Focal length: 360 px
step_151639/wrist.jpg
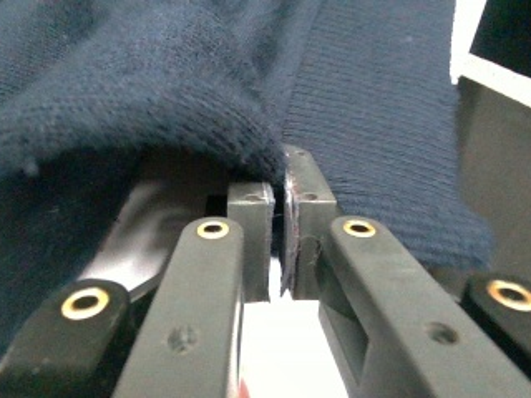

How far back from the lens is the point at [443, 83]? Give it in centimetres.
17.5 centimeters.
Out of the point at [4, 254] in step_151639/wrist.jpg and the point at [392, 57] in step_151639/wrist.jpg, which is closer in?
The point at [4, 254] in step_151639/wrist.jpg.
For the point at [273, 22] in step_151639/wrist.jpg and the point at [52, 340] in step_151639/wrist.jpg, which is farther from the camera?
The point at [273, 22] in step_151639/wrist.jpg.
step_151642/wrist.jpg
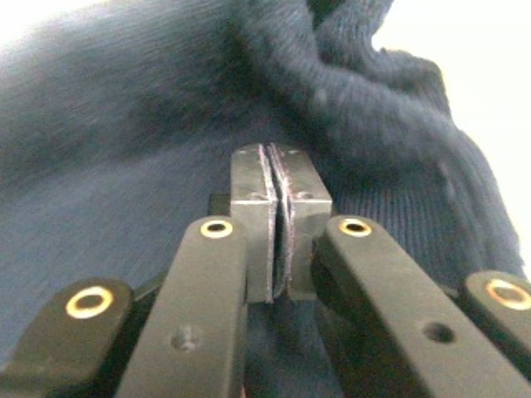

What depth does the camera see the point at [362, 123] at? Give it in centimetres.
12.2 centimeters.
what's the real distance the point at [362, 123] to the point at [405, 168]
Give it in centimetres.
2.1 centimeters.
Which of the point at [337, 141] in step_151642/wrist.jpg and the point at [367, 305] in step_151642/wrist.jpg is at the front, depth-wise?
The point at [367, 305] in step_151642/wrist.jpg.
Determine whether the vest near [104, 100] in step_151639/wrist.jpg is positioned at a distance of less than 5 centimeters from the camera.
No.
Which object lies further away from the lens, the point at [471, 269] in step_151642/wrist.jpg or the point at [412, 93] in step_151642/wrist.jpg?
The point at [412, 93] in step_151642/wrist.jpg.
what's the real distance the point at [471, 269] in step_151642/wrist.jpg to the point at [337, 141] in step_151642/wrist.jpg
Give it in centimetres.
5.8 centimeters.
